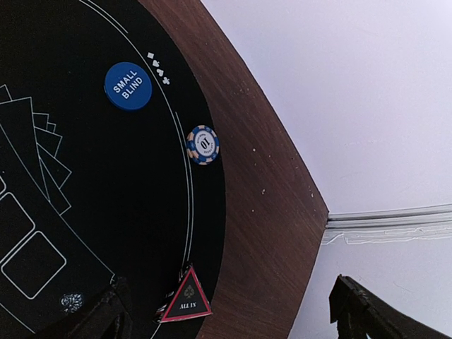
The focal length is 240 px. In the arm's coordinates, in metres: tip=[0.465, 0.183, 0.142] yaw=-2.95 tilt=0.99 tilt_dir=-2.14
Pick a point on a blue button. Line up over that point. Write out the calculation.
Blue button: at (128, 86)
Going straight down, the gripper lands at: (124, 259)
Offset right in the image: about -0.013 m
Offset up in the image: about 0.151 m
Image right, in the arm's axes = (cos(yaw), sin(yaw)) = (cos(-2.95), sin(-2.95)) = (-0.982, -0.190)
Image up, in the arm's axes = (-sin(yaw), cos(yaw)) = (0.190, -0.982)
Move = offset right * image right + offset up * image up = -0.013 * (-0.982, -0.190) + 0.151 * (0.190, -0.982) = (0.041, -0.146) m
Goal = tip + move = (0.465, 0.183) + (0.041, -0.146) = (0.506, 0.037) m
Distance to move = sqrt(0.041^2 + (-0.146)^2) = 0.152 m
Lined up already (within 0.02 m)? 0.152 >= 0.02, so no
